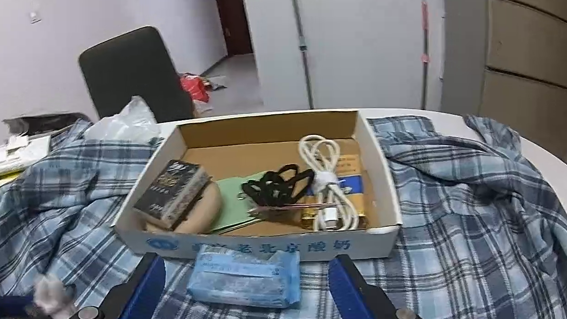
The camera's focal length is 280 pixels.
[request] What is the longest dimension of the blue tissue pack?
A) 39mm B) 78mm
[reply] B
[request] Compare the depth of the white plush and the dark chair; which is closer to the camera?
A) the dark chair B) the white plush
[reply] B
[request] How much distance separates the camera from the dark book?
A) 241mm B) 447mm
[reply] A
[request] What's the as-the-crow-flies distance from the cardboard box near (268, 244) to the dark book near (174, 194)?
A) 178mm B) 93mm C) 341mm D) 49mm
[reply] B
